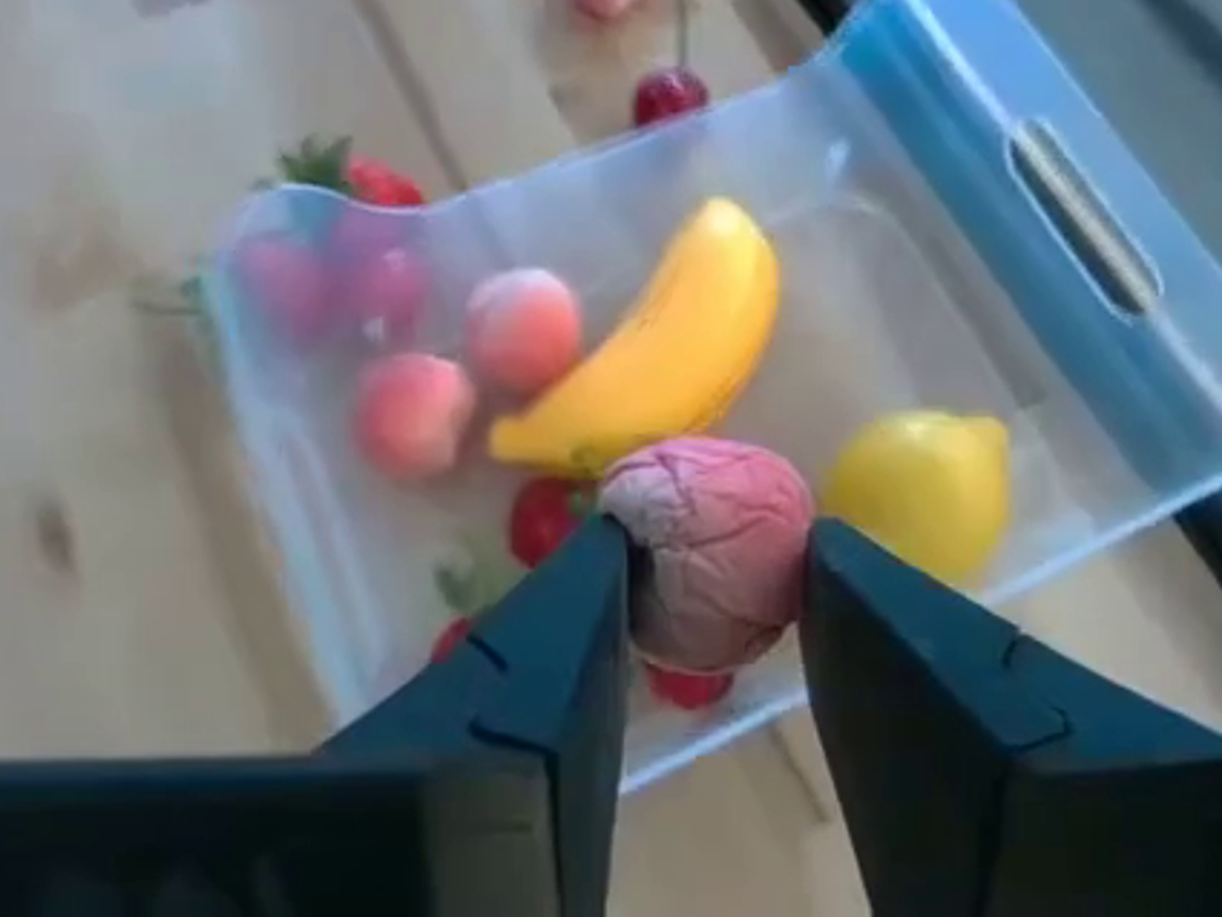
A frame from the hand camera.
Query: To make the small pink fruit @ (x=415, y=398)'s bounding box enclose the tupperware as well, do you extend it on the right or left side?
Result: Right.
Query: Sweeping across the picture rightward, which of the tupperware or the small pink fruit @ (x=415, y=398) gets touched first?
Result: The small pink fruit.
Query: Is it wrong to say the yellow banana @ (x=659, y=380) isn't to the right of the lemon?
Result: No.
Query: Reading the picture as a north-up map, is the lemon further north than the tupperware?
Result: No.
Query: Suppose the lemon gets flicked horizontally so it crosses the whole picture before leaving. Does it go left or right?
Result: Left.
